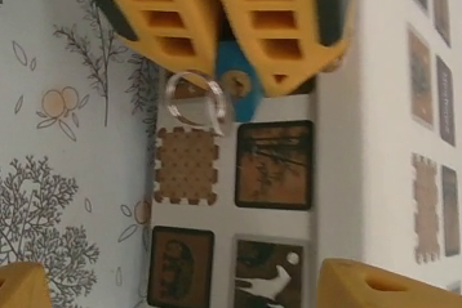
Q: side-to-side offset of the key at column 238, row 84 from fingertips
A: Right 1.6 centimeters
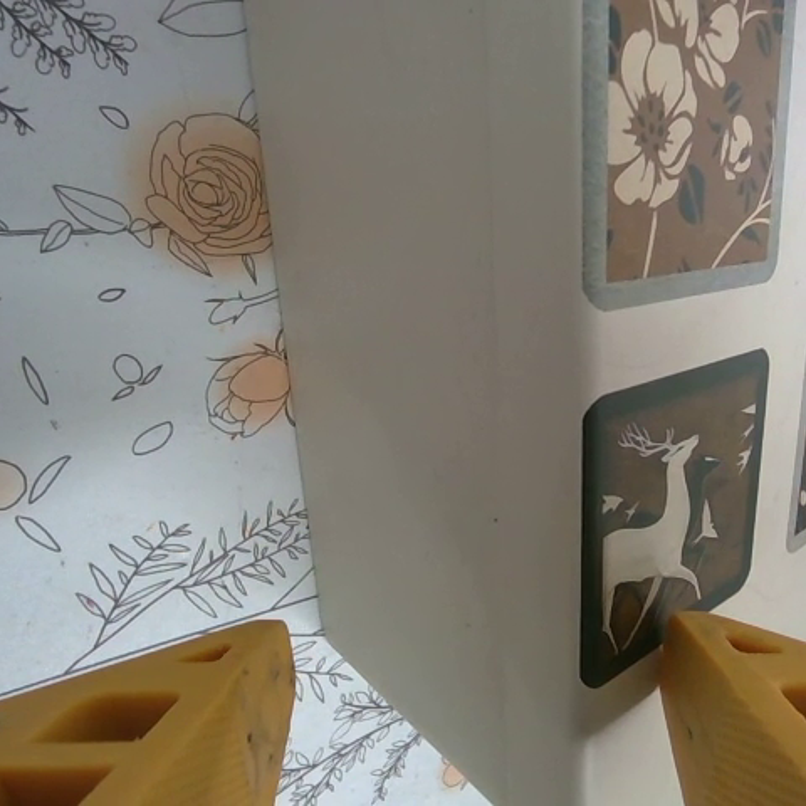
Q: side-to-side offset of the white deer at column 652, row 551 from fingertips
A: Right 2.2 centimeters
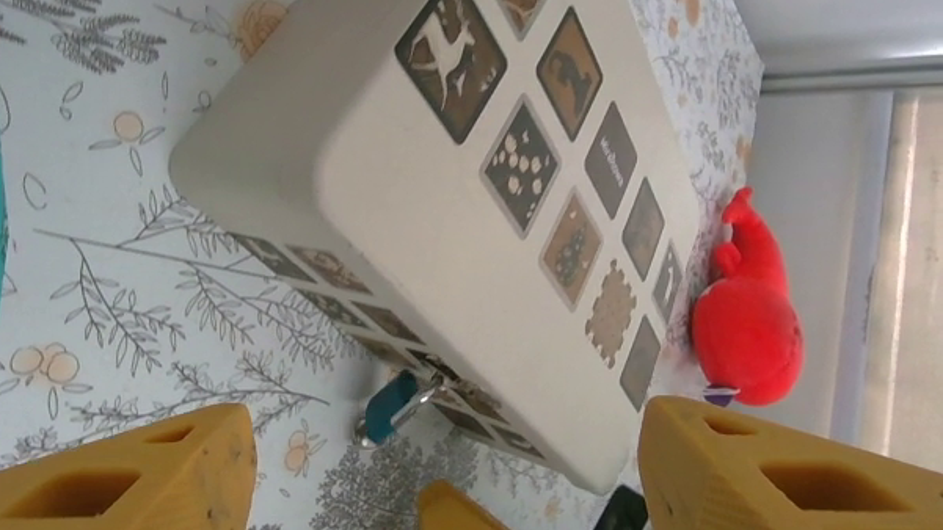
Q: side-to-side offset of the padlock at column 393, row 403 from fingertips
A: Left 2.1 centimeters
